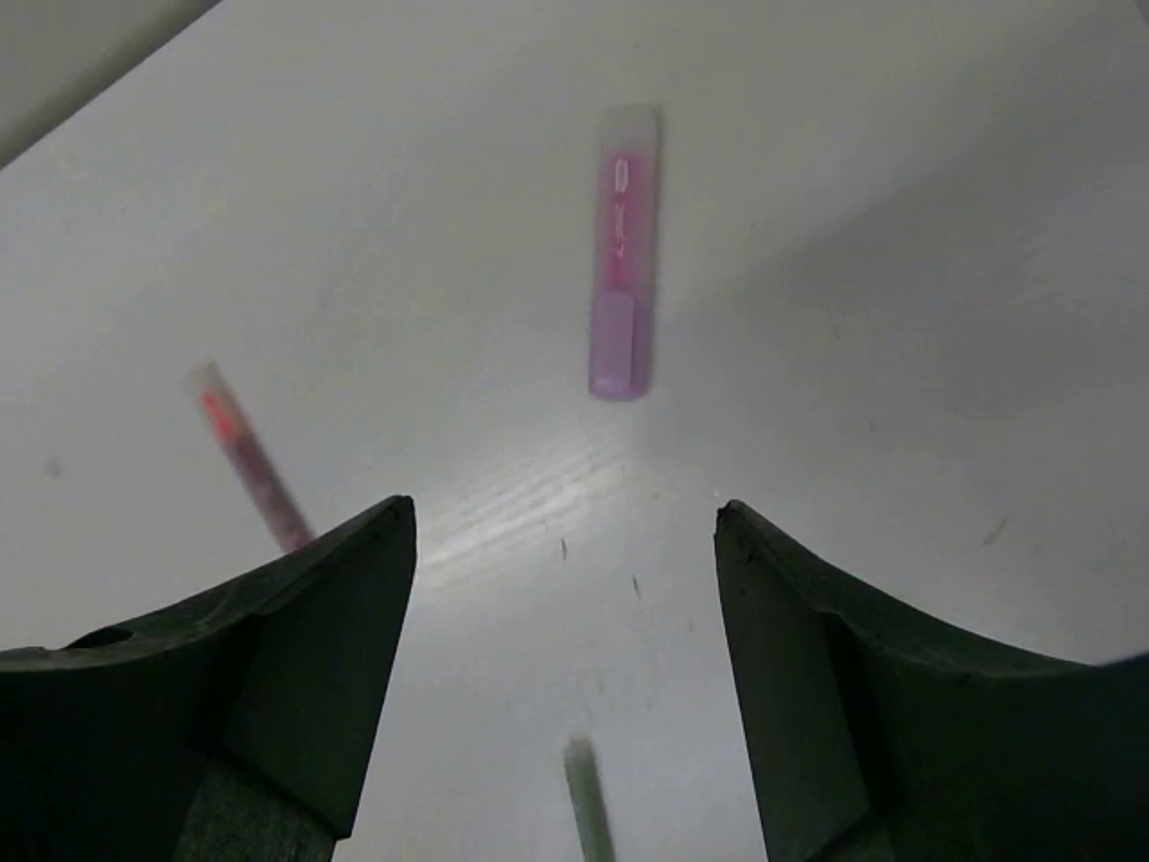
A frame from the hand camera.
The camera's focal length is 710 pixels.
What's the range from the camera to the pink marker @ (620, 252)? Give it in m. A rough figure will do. Somewhere near 0.30 metres.
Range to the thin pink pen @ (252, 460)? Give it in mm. Looks like 345 millimetres.
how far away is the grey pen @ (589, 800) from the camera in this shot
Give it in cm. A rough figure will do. Estimated at 32 centimetres.
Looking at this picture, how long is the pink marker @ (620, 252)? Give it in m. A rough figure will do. It comes to about 0.12 metres.
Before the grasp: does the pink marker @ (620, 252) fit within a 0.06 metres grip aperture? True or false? true
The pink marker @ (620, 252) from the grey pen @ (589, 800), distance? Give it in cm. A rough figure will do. About 25 centimetres apart.
